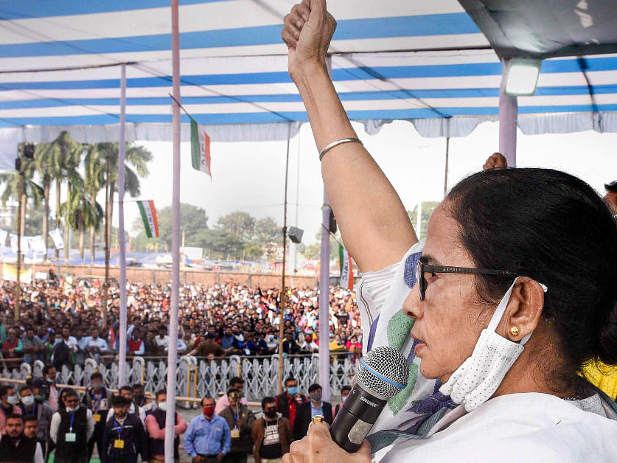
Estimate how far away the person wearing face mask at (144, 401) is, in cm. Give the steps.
Opposite edges: (133, 384), (148, 411)
Physical size ≈ 29.7 cm
Size in the image = √((148 - 133)² + (411 - 384)²) = 31 px
Focal length ≈ 740 px
Depth = focal length × physical size / size in the image = 740 × 29.7 / 31 = 709.0 cm
